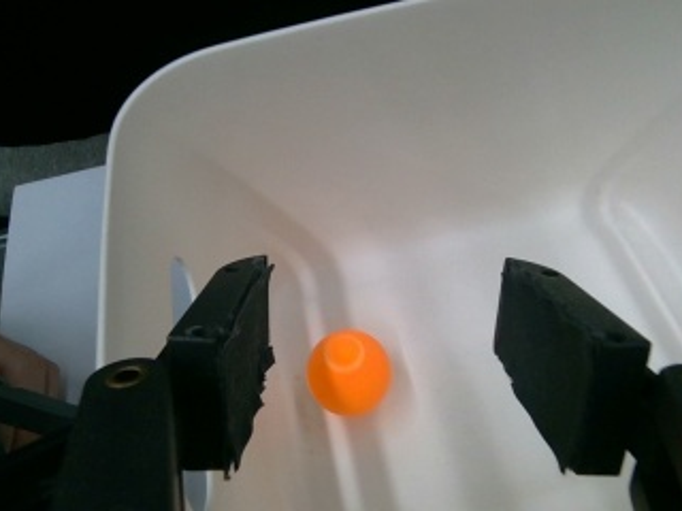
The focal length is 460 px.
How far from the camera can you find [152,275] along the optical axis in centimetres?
13.8

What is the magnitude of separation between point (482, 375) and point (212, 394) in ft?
0.649

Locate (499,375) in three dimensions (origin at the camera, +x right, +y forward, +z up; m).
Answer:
(0.082, 0.240, -0.062)

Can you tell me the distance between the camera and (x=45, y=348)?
0.877 feet

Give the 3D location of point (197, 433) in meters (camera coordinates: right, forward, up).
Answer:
(-0.023, 0.073, -0.028)

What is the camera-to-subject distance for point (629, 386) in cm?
6.9

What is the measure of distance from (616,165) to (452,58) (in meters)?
0.135

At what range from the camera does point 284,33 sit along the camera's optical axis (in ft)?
0.503

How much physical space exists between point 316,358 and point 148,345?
11.2 centimetres

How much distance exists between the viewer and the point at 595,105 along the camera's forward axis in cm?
21.8

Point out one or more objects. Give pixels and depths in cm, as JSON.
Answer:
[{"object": "orange ball", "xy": [346, 373], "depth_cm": 21.6}]

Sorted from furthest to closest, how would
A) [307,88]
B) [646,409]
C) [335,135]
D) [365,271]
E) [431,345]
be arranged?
1. [365,271]
2. [431,345]
3. [335,135]
4. [307,88]
5. [646,409]

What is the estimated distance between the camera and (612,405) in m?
0.071

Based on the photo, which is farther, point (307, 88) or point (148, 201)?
point (307, 88)

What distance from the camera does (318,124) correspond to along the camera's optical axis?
190 millimetres

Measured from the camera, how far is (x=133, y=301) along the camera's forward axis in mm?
122

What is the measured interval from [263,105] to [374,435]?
16.4 centimetres

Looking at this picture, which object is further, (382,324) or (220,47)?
(382,324)
